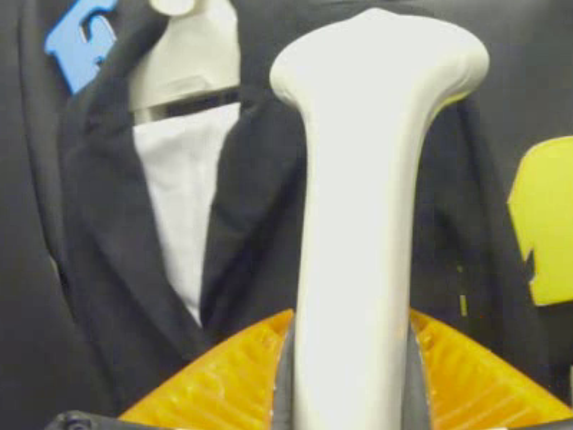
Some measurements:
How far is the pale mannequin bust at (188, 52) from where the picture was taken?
14.8 inches

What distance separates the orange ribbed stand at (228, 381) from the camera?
4.3 inches

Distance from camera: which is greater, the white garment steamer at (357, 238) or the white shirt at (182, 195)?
the white shirt

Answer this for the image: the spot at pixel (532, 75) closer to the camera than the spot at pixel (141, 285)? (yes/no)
no

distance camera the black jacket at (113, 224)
15.5 inches

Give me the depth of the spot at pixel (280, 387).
4.2 inches

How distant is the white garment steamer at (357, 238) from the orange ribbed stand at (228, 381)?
2.2 inches

